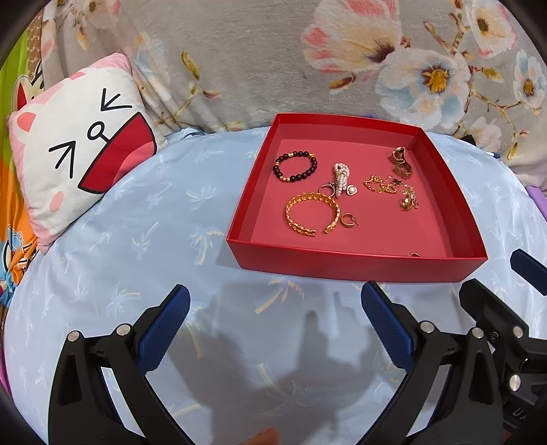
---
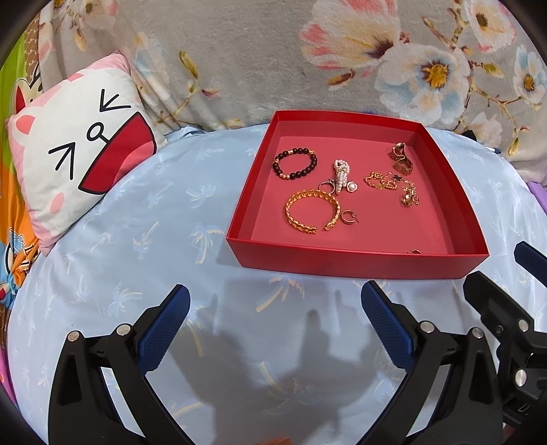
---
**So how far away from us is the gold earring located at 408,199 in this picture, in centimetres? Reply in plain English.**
It's about 21.8 centimeters away.

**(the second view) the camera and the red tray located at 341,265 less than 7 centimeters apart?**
no

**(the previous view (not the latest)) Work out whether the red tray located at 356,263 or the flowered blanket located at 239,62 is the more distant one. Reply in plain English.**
The flowered blanket, it's more distant.

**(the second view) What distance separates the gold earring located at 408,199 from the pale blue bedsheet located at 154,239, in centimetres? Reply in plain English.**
About 31.7 centimeters apart.

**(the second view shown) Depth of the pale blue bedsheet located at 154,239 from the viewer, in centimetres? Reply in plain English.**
I'd estimate 22.9 centimeters.

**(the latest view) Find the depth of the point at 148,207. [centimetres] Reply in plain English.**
It's 27.2 centimeters away.

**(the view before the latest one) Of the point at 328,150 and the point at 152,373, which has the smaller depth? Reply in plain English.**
The point at 152,373 is nearer.

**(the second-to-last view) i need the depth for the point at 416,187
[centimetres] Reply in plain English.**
About 24.0 centimeters.

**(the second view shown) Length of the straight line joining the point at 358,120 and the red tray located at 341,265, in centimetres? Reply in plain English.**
Approximately 24.1 centimeters.

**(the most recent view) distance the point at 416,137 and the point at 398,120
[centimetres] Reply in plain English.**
My estimate is 4.4 centimeters.

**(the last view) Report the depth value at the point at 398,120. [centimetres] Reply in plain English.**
Around 26.1 centimeters.

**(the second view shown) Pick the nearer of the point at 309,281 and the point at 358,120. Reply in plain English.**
Pretty sure it's the point at 309,281.

